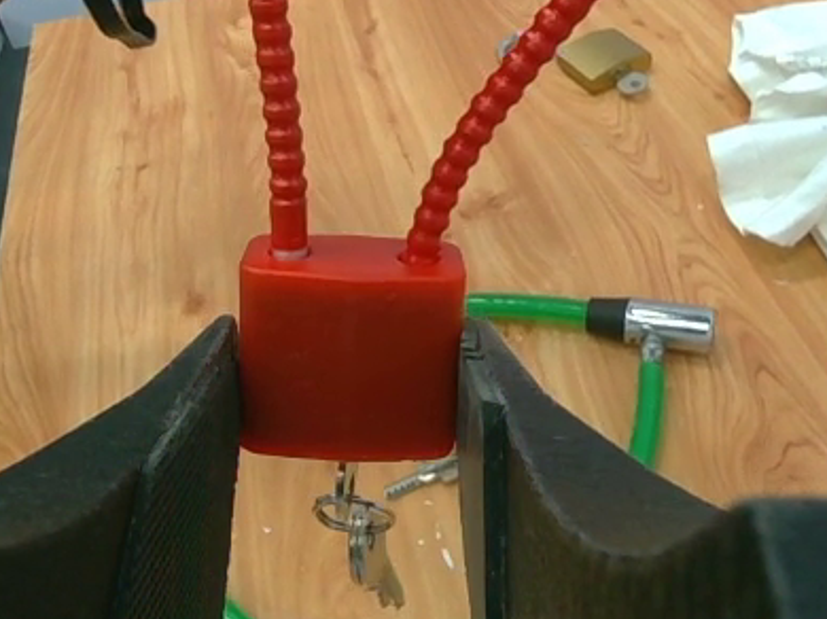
The width across the red lock works out to 32 mm.
In camera coordinates, the red lock has a depth of 132 mm.
